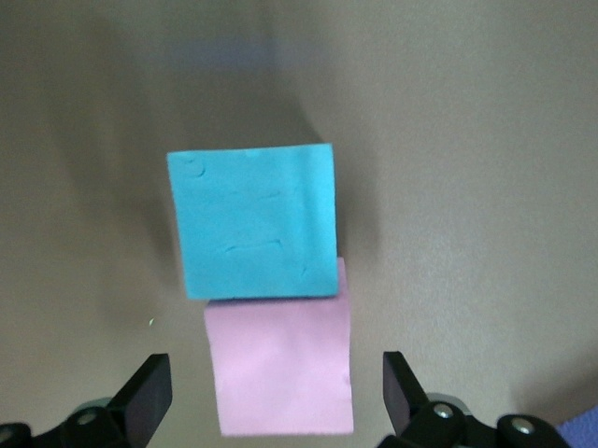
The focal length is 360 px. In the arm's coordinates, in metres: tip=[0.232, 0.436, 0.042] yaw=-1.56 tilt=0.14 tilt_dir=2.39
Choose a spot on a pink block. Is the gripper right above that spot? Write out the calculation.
Pink block: at (279, 369)
Going straight down, the gripper lands at: (277, 356)
Gap right in the picture ≈ 0.003 m
Gap up in the picture ≈ 0.002 m
Picture right, in the arm's axes = (cos(yaw), sin(yaw)) = (cos(-1.56), sin(-1.56)) = (0.011, -1.000)
Picture up, in the arm's axes = (-sin(yaw), cos(yaw)) = (1.000, 0.011)
Move = gap right × picture right + gap up × picture up = 0.003 × (0.011, -1.000) + 0.002 × (1.000, 0.011) = (0.002, -0.003) m
Goal = tip + move = (0.232, 0.436) + (0.002, -0.003) = (0.234, 0.433) m
Distance to move = √(0.002² + (-0.003)²) = 0.004 m
Lined up (within 0.02 m)? 0.004 < 0.02, so yes
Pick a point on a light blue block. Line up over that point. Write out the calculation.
Light blue block: at (254, 218)
Going straight down, the gripper lands at: (277, 356)
Gap right in the picture ≈ -0.005 m
Gap up in the picture ≈ 0.066 m
Picture right, in the arm's axes = (cos(yaw), sin(yaw)) = (cos(-1.56), sin(-1.56)) = (0.011, -1.000)
Picture up, in the arm's axes = (-sin(yaw), cos(yaw)) = (1.000, 0.011)
Move = gap right × picture right + gap up × picture up = -0.005 × (0.011, -1.000) + 0.066 × (1.000, 0.011) = (0.066, 0.006) m
Goal = tip + move = (0.232, 0.436) + (0.066, 0.006) = (0.298, 0.442) m
Distance to move = √(0.066² + 0.006²) = 0.066 m
Lined up before moving (within 0.02 m)? 0.066 ≥ 0.02, so no
